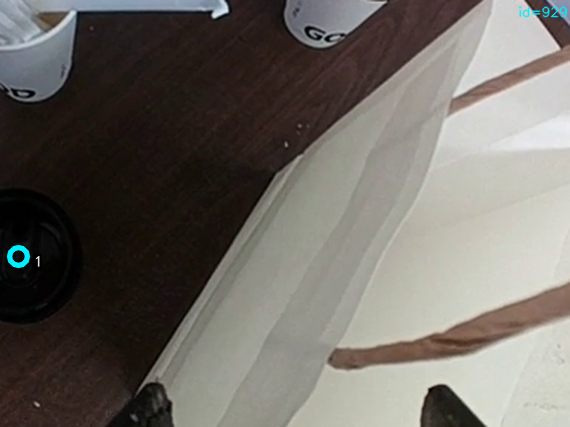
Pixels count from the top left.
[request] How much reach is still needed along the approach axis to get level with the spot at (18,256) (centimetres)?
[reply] The remaining forward travel before the fingers are even with the spot at (18,256) is 18.1 cm.
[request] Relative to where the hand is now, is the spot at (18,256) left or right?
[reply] To line up with the spot at (18,256), the gripper must shift left.
